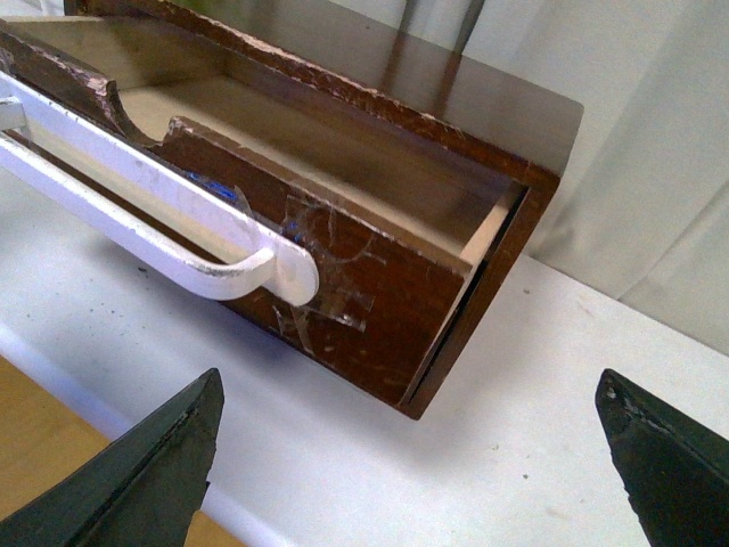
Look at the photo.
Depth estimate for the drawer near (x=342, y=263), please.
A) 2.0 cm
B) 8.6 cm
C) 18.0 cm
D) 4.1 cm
C) 18.0 cm
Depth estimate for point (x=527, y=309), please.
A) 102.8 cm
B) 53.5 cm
B) 53.5 cm
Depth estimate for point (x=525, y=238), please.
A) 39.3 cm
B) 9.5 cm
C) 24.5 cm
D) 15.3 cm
C) 24.5 cm
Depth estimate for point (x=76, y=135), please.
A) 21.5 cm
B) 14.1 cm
A) 21.5 cm
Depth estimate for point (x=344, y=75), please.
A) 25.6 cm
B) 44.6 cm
A) 25.6 cm
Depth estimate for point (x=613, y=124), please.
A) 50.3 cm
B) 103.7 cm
A) 50.3 cm
